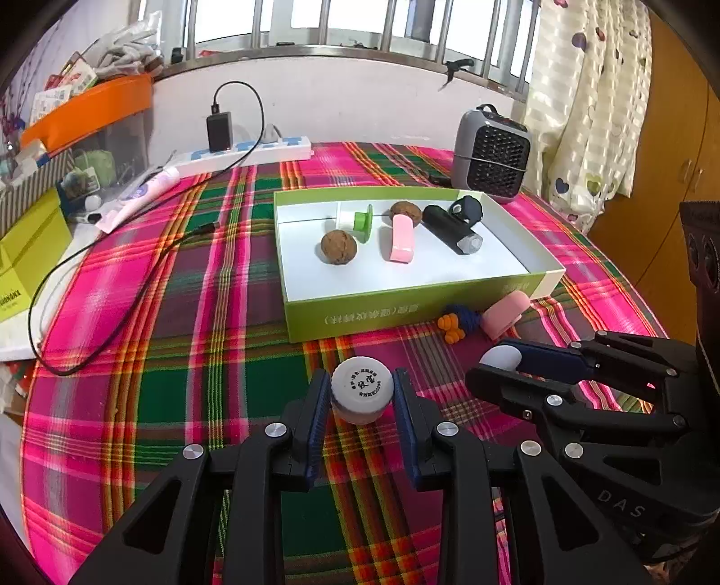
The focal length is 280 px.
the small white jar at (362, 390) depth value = 10.8 centimetres.
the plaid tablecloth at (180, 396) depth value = 13.2 centimetres.
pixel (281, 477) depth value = 6.3 centimetres.
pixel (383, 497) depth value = 11.0 centimetres.
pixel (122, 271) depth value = 19.3 centimetres.
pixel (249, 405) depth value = 13.6 centimetres.
